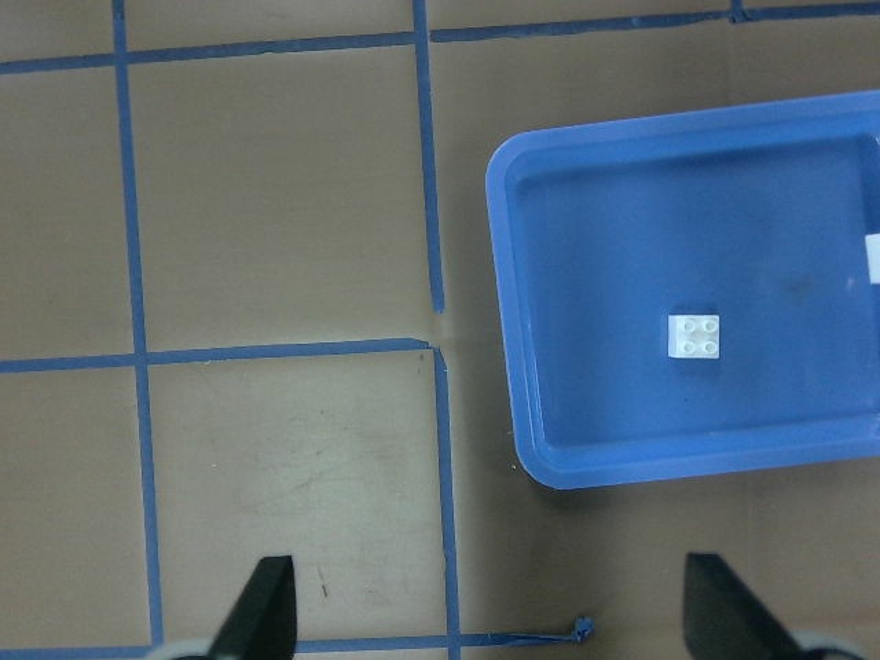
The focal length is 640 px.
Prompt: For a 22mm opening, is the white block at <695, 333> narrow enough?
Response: no

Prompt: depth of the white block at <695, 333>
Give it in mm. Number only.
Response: 482

